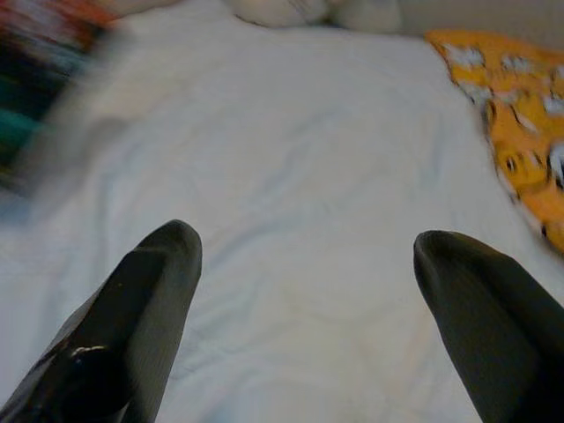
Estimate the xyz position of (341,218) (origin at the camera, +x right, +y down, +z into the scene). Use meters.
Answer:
(0.055, 0.008, 0.326)

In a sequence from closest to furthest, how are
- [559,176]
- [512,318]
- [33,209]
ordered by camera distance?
1. [512,318]
2. [33,209]
3. [559,176]

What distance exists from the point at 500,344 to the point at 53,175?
1.199ft

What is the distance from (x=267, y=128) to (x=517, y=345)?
41.2 cm

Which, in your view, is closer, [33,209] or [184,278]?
[184,278]

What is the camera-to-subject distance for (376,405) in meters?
0.199

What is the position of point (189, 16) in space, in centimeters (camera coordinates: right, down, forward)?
(-22.2, -46.8, 86.1)

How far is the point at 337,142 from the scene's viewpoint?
444 mm

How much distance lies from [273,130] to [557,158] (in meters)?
0.352

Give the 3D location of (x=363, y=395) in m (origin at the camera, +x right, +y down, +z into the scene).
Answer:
(0.047, 0.106, 0.203)

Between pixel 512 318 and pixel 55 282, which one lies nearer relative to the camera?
pixel 512 318

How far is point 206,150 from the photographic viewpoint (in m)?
0.394

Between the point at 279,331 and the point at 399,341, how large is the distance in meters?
0.078

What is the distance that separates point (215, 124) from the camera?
0.443 meters

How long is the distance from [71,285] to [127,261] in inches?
7.97

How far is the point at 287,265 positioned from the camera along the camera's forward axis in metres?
0.271

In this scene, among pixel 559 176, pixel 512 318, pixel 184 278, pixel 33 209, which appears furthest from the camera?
pixel 559 176

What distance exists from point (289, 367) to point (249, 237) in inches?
4.38

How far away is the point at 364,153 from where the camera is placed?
42.7 cm

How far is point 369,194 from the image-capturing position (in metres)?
0.363

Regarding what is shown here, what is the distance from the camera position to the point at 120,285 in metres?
0.067

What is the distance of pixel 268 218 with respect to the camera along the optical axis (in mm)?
314

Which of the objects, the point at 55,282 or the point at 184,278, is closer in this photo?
the point at 184,278
